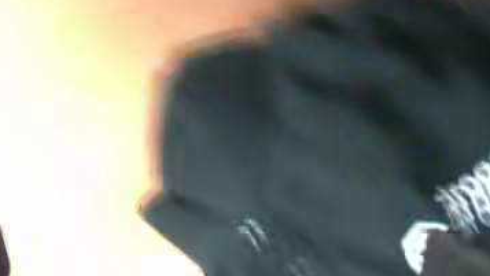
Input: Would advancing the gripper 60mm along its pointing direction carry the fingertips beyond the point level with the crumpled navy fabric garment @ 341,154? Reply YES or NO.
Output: NO
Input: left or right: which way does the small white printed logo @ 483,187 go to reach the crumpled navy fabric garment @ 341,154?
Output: left
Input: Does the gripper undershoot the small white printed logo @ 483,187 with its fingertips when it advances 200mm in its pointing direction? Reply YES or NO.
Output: NO
